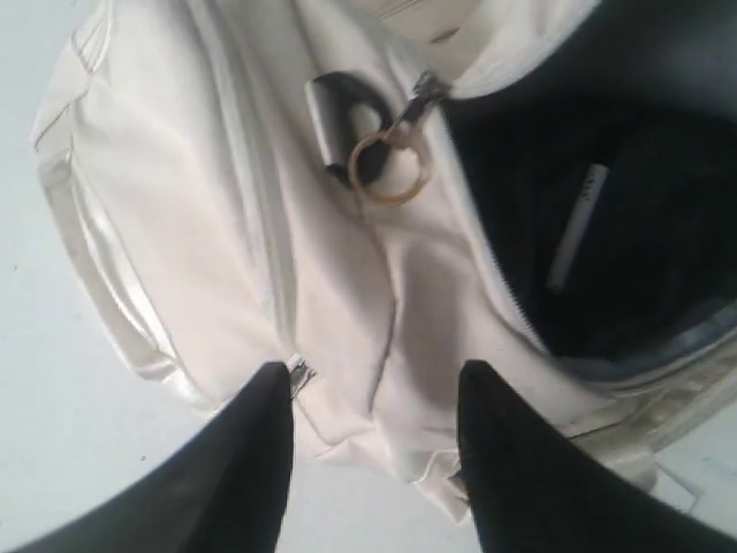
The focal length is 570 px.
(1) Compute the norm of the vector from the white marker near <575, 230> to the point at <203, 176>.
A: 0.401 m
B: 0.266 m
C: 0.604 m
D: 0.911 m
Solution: B
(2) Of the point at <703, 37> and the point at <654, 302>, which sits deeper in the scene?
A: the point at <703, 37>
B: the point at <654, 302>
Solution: B
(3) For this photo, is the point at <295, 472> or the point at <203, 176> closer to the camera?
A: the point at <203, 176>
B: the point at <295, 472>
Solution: A
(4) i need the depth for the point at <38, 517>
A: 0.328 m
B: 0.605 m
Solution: A
